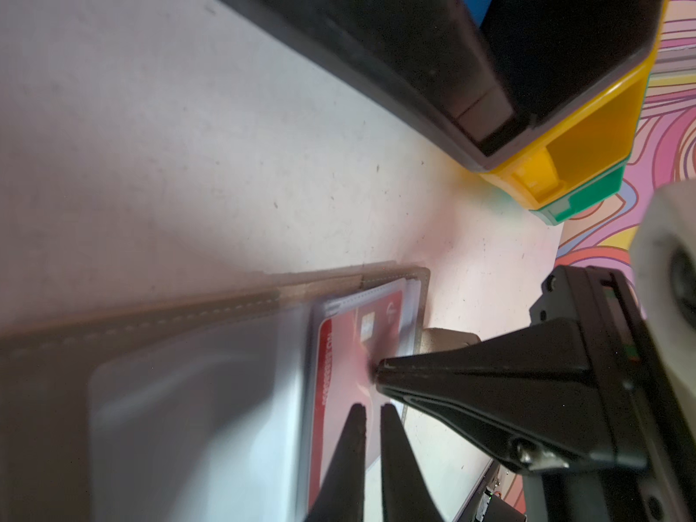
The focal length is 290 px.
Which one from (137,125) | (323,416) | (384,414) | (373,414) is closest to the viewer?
(137,125)

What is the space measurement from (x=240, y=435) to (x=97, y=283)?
2.34 inches

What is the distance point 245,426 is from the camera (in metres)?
0.10

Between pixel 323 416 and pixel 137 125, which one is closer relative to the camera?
pixel 137 125

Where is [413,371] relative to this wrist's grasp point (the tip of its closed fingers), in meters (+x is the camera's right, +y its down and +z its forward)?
(0.020, -0.007, 0.025)

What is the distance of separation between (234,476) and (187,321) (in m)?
0.05

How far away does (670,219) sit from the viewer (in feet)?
0.18

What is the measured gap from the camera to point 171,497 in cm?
8.5

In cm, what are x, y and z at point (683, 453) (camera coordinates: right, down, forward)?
(10.4, 5.6, 8.1)

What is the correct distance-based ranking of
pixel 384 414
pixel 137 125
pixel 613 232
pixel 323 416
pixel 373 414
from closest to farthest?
pixel 137 125 < pixel 384 414 < pixel 323 416 < pixel 373 414 < pixel 613 232

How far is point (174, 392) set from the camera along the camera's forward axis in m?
0.08

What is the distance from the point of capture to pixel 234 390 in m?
0.09

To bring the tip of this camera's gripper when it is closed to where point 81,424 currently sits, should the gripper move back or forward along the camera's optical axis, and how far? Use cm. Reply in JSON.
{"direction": "back", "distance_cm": 2.6}

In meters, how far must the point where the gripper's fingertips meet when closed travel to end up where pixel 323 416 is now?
0.03

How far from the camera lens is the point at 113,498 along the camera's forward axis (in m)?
0.07

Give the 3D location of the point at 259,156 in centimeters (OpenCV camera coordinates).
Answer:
(-2.3, -2.7, 8.1)

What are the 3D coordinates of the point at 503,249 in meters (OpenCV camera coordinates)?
(0.162, -0.011, 0.287)

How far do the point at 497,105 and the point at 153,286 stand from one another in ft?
0.37

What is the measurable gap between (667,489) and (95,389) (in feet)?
0.52

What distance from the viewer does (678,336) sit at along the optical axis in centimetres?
5.8

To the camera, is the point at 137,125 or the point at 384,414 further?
the point at 384,414

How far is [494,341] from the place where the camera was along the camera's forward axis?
113 mm

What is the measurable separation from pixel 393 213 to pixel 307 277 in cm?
5.1

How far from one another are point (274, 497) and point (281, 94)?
0.13 metres

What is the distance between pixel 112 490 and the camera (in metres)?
0.07

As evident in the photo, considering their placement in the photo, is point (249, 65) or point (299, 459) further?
point (299, 459)

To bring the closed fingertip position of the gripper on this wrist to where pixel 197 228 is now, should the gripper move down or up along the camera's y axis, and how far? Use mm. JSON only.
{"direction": "up", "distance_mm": 57}
